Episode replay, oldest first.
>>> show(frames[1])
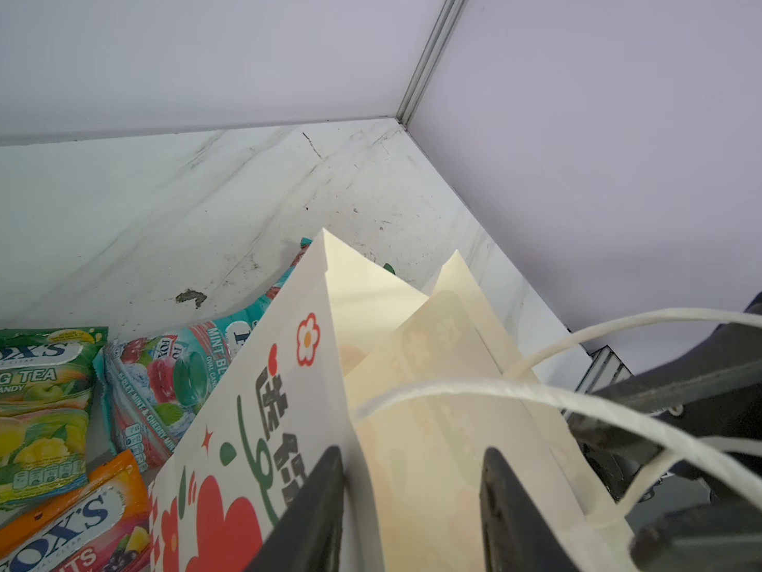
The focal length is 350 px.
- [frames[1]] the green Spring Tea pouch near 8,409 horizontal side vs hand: left
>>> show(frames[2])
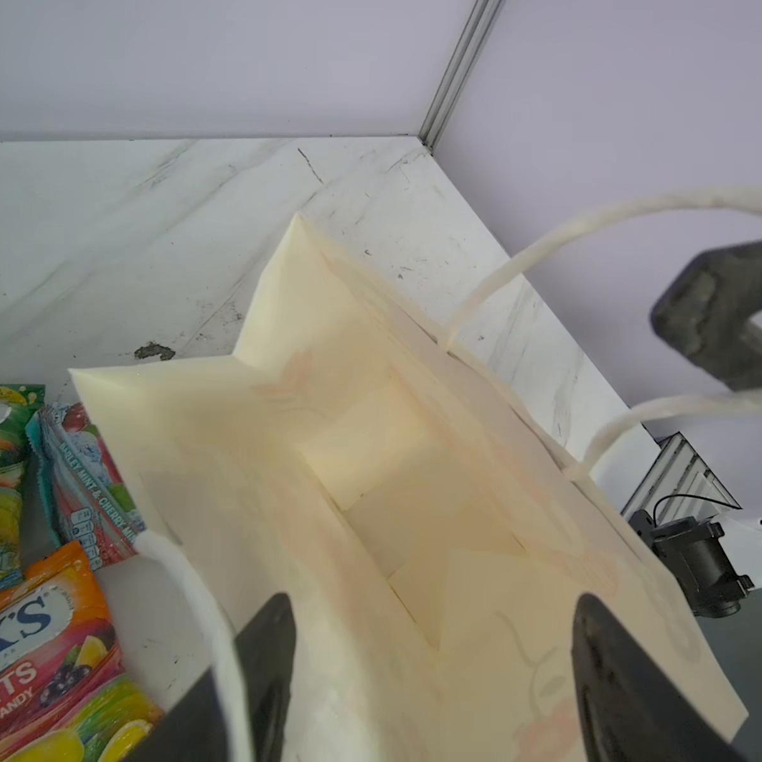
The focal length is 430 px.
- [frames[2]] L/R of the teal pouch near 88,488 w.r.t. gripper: left
